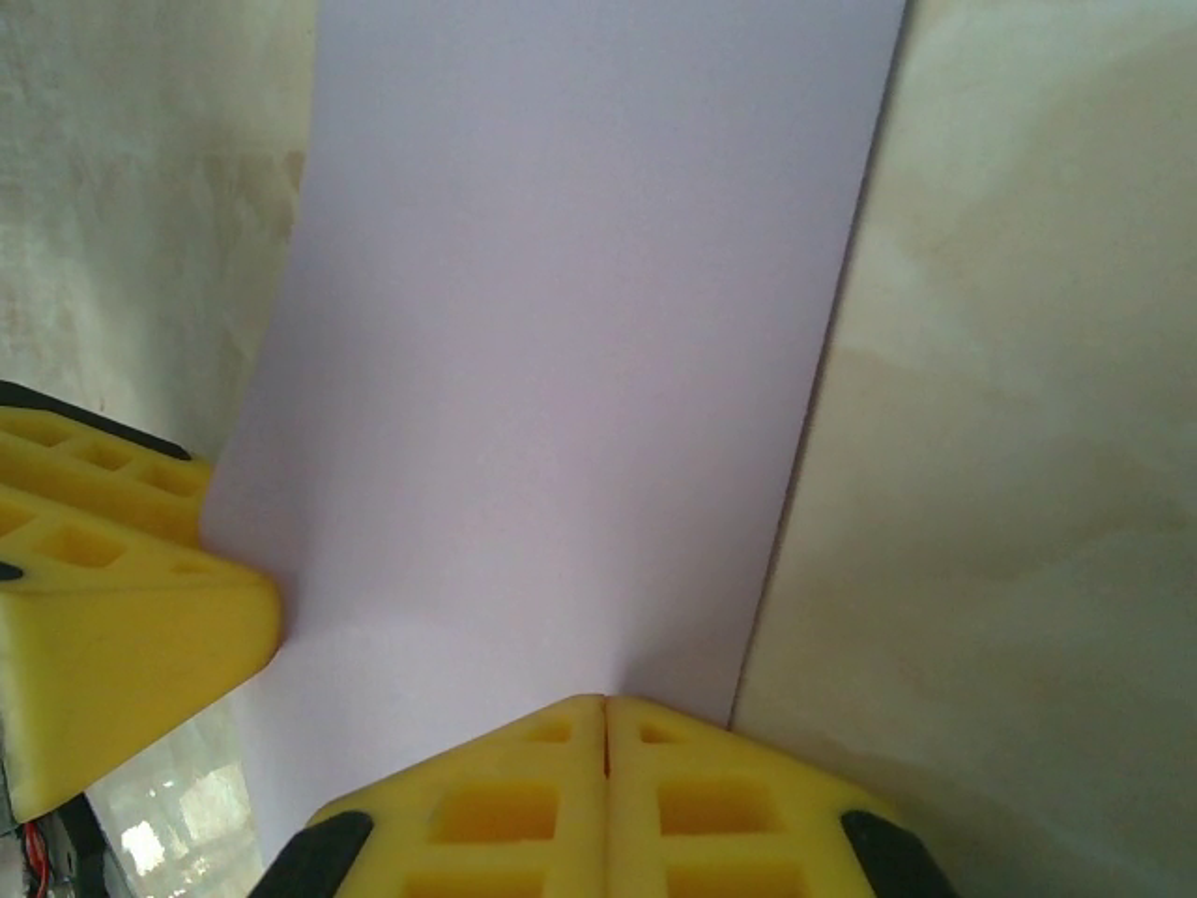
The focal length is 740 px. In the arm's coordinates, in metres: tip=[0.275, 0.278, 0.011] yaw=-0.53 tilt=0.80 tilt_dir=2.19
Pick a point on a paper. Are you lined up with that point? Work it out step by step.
Paper: at (563, 375)
Going straight down, the gripper lands at: (613, 729)
Error right in the picture ≈ -0.007 m
Error up in the picture ≈ 0.045 m
Picture right, in the arm's axes = (cos(yaw), sin(yaw)) = (cos(-0.53), sin(-0.53)) = (0.863, -0.506)
Picture up, in the arm's axes = (-sin(yaw), cos(yaw)) = (0.506, 0.863)
Move = error right × picture right + error up × picture up = -0.007 × (0.863, -0.506) + 0.045 × (0.506, 0.863) = (0.017, 0.042) m
Goal = tip + move = (0.275, 0.278) + (0.017, 0.042) = (0.292, 0.320) m
Length of the move = √(0.017² + 0.042²) = 0.045 m
Lined up (within 0.02 m)? 0.045 ≥ 0.02, so no
